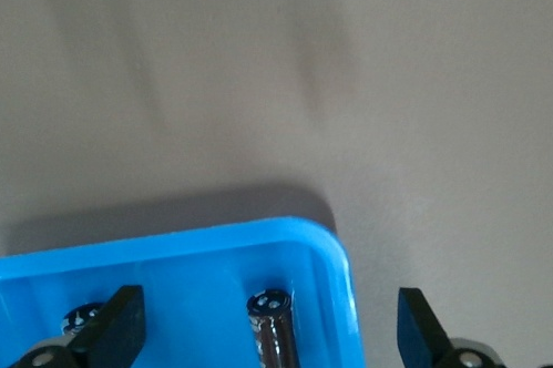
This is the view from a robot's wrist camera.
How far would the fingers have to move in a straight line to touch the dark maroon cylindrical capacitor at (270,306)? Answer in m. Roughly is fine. 0.11 metres
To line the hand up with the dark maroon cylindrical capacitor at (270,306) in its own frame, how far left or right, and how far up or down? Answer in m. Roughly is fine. left 0.01 metres / down 0.05 metres
